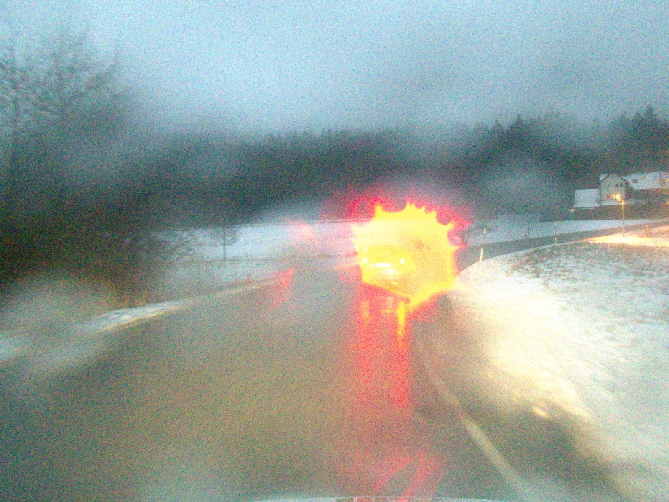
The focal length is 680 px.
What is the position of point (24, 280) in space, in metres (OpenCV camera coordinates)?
(-6.78, 0.61, 15.02)

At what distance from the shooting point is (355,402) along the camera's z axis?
22.5 ft

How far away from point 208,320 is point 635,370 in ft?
27.1

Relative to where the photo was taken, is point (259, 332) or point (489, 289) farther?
point (489, 289)

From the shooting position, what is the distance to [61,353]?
9.76m

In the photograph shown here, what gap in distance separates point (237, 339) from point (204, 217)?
47.0ft

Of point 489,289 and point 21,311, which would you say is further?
point 489,289

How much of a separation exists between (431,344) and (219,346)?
3.43 m

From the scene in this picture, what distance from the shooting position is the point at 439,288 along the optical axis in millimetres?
23927

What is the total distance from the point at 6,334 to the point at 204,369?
245 inches

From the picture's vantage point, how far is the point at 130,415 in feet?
20.6

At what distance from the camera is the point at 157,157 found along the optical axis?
21036 millimetres

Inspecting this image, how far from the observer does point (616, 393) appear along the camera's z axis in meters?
7.26

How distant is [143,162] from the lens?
22.4 m

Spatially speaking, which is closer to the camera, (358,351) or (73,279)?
(358,351)

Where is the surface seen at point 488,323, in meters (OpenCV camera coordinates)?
(3.14, 1.41, 13.72)

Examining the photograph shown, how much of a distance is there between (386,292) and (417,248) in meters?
1.75

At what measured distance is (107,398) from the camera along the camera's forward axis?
689 cm

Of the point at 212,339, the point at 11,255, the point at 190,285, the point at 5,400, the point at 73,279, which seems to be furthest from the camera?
the point at 190,285

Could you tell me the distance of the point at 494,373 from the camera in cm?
860

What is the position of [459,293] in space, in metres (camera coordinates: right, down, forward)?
(4.09, 1.33, 22.03)

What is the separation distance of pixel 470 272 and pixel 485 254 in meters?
10.2

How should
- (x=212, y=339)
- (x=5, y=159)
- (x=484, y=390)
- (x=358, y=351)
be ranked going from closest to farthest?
(x=484, y=390) < (x=358, y=351) < (x=212, y=339) < (x=5, y=159)
